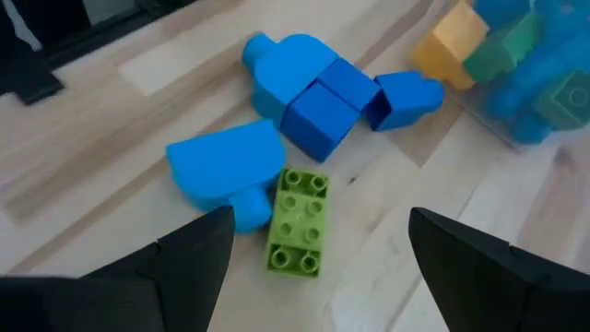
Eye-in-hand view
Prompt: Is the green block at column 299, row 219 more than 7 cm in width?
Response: no

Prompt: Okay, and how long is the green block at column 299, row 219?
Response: I'd say 6.2 cm.

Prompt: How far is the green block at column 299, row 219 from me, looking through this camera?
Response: 17.5 cm.

